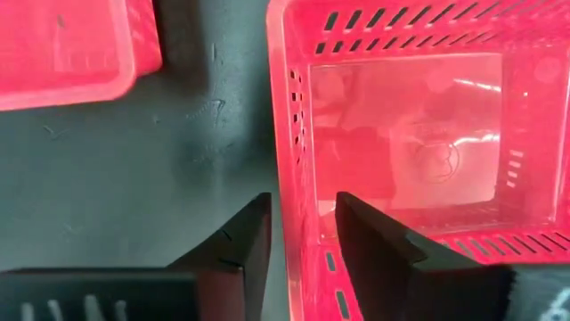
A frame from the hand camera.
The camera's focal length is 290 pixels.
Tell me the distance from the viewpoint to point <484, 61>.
The picture puts point <484, 61> at a depth of 13.3 centimetres.
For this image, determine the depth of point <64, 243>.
The picture puts point <64, 243> at a depth of 14.5 centimetres.
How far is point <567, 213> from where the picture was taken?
Point <567, 213> has a depth from the camera of 15.2 centimetres.
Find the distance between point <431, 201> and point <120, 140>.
As the crow flies, point <431, 201> to point <120, 140> is 15.7 centimetres.
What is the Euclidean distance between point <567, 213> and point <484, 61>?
Going straight from point <567, 213> to point <484, 61> covers 9.6 centimetres.
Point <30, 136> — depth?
Point <30, 136> is at a depth of 13.5 centimetres.
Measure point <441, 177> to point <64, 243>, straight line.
The real-world distance between point <441, 177> and point <64, 243> is approximately 19.4 centimetres.
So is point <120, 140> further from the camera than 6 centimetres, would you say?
Yes.
